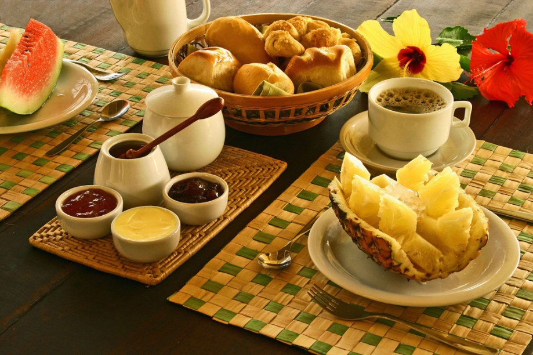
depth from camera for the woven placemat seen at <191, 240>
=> 976 mm.
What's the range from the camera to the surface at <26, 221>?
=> 1018 mm.
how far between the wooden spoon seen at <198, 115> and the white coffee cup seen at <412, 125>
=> 233 mm.
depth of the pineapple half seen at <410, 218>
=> 864 mm.
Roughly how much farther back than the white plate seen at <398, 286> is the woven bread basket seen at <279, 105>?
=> 177 mm.
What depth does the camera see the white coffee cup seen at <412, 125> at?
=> 1047 mm.
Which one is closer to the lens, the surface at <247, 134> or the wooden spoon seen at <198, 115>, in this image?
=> The wooden spoon seen at <198, 115>.
